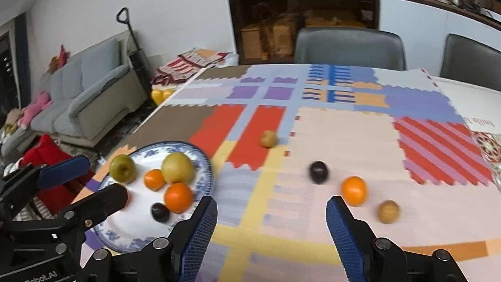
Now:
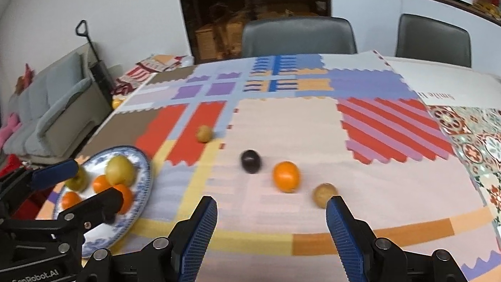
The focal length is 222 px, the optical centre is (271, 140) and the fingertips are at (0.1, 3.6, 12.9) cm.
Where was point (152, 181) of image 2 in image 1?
[214, 182]
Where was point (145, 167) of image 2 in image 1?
[205, 166]
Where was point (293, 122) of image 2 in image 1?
[354, 137]
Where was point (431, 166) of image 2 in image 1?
[474, 191]
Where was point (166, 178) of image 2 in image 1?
[228, 180]
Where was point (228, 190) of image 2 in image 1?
[295, 199]
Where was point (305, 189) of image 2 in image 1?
[368, 203]
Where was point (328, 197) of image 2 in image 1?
[393, 213]
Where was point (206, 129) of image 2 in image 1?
[272, 134]
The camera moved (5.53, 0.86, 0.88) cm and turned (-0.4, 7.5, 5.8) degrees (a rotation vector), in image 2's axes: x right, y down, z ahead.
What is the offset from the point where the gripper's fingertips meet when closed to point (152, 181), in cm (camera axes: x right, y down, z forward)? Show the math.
Match in image 1: (214, 182)
Lens distortion: too large to triangulate
Estimated depth ≈ 27.2 cm
Right of the camera ≈ -16.6 cm
Down from the camera ≈ 5.6 cm
Offset = (right, down, depth) − fingertips = (-16.6, 5.6, 27.2) − (0.1, 3.6, 12.9) = (-16.7, 2.0, 14.3) cm
Between the fingers? no
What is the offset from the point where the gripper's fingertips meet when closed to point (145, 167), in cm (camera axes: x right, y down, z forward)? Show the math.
Match in image 1: (205, 166)
Lens distortion: too large to triangulate
Estimated depth ≈ 28.9 cm
Right of the camera ≈ -18.7 cm
Down from the camera ≈ 3.9 cm
Offset = (right, down, depth) − fingertips = (-18.7, 3.9, 28.9) − (0.1, 3.6, 12.9) = (-18.8, 0.3, 16.0) cm
Between the fingers? no
